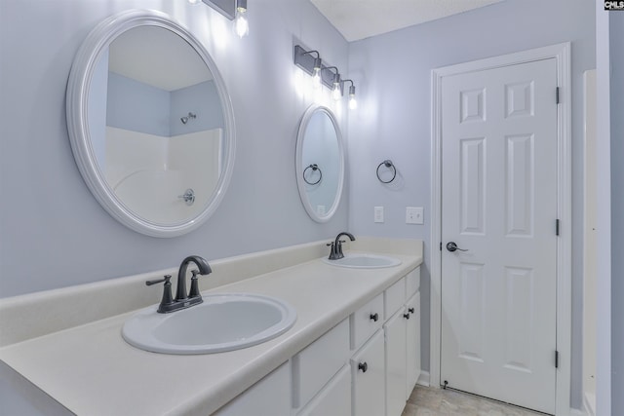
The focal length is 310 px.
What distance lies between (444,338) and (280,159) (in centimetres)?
159

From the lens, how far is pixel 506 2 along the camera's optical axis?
76.2 inches

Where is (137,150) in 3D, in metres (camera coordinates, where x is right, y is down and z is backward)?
(-0.59, -0.19, -1.06)

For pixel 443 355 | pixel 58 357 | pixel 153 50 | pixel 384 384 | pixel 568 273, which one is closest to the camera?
pixel 58 357

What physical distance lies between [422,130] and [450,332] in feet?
4.50

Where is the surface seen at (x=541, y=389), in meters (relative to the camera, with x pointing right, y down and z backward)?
(1.34, 1.05, -1.82)

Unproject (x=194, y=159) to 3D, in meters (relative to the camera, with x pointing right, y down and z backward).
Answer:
(-0.46, -0.19, -1.23)

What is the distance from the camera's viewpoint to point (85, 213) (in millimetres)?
897

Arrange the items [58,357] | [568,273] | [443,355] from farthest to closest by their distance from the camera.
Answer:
[443,355]
[568,273]
[58,357]

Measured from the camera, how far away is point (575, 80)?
68.9 inches

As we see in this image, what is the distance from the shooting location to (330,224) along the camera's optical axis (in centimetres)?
220

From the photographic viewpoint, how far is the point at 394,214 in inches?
89.1

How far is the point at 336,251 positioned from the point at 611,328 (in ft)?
5.21

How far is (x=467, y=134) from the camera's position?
6.62 feet

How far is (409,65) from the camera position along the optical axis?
222cm

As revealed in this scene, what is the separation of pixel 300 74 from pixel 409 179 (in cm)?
102

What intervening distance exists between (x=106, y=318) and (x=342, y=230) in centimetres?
169

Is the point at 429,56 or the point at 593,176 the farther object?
the point at 429,56

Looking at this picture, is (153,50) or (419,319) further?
(419,319)

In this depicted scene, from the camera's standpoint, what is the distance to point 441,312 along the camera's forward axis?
2.09 m

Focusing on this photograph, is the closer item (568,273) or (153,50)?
(153,50)

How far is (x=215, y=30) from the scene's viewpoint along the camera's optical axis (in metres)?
1.31

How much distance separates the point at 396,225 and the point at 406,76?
1065 millimetres
